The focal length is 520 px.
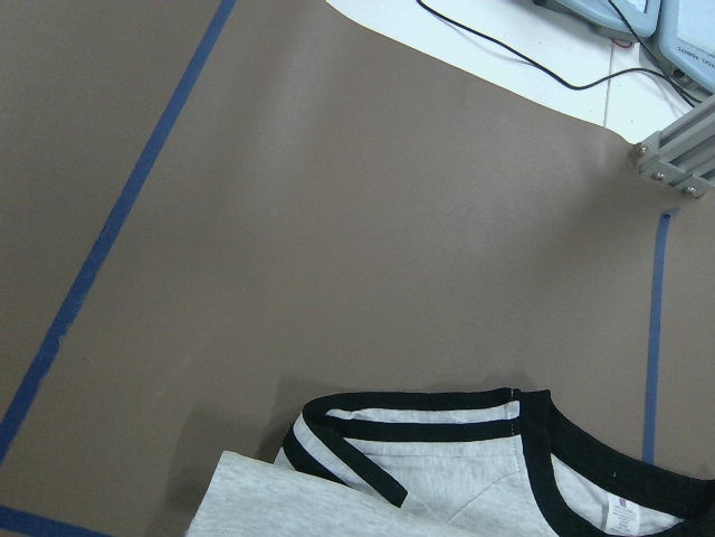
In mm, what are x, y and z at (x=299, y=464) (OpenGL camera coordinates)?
(-34, -115, -309)

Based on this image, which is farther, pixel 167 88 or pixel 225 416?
pixel 167 88

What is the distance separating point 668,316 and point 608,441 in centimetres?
12.2

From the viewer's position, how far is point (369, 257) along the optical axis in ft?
1.19

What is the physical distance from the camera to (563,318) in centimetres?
38.9

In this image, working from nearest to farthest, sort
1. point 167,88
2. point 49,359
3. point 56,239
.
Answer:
1. point 49,359
2. point 56,239
3. point 167,88

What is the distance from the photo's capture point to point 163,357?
12.17 inches

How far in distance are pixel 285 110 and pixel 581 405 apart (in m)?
0.30

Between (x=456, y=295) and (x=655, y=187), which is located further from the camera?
(x=655, y=187)

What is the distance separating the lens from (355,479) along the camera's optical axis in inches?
12.25

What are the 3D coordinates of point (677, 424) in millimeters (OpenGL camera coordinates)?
(238, -114, -386)

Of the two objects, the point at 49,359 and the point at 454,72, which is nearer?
the point at 49,359

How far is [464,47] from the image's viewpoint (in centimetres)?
59.3

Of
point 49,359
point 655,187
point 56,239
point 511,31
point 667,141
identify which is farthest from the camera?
point 511,31

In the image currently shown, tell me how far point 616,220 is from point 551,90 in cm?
24.5

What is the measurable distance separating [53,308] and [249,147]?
0.16m

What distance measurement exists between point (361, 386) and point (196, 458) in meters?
0.11

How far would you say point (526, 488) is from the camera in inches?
13.41

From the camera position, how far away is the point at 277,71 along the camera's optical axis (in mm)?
391

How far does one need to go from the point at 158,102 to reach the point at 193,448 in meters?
0.23

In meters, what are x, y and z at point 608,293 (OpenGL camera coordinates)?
(0.196, -0.017, -0.408)

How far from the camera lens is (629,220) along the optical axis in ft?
1.43

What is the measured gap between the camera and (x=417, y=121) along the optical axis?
41.0cm
